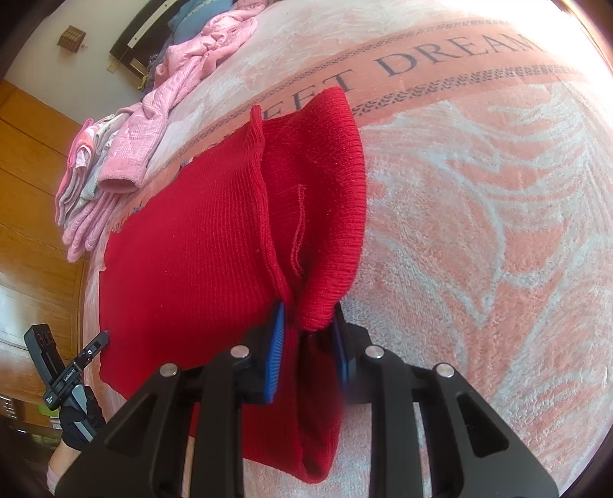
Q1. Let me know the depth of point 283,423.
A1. 9.8 centimetres.

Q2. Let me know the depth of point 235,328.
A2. 12.4 centimetres.

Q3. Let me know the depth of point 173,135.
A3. 34.4 centimetres.

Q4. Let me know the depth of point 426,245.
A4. 10.2 centimetres.

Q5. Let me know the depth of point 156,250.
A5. 20.2 centimetres.

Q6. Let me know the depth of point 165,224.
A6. 21.1 centimetres.

